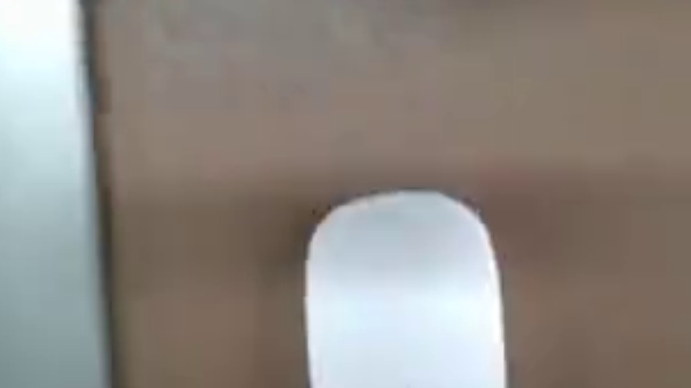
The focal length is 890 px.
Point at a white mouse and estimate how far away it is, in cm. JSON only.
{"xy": [404, 295], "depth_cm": 25.9}
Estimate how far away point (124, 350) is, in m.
0.276
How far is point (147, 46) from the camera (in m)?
0.258
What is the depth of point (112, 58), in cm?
25.9
